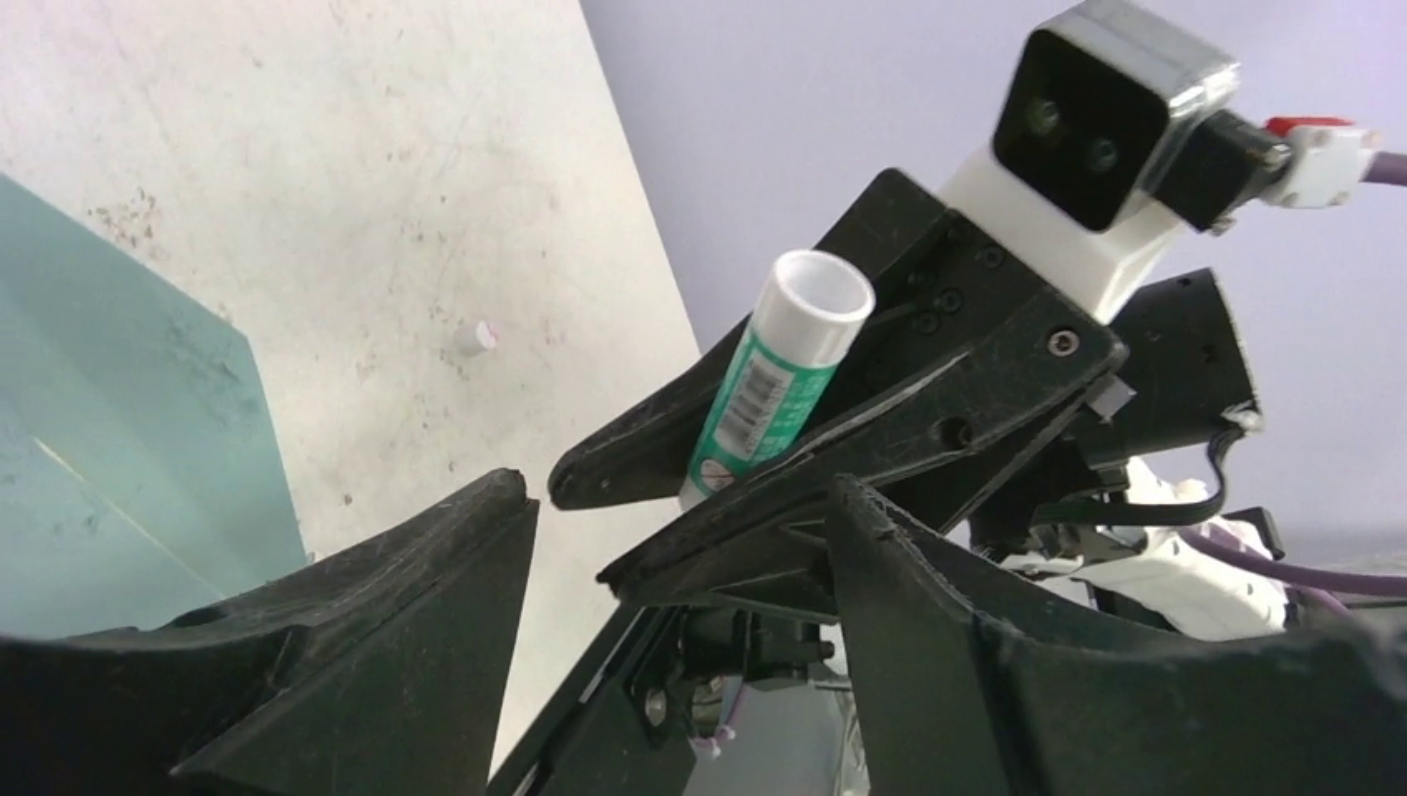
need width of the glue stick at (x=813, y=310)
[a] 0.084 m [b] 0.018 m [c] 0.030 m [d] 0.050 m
[b]
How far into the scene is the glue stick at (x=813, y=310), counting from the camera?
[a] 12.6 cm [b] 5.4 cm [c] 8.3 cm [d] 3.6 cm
[a]
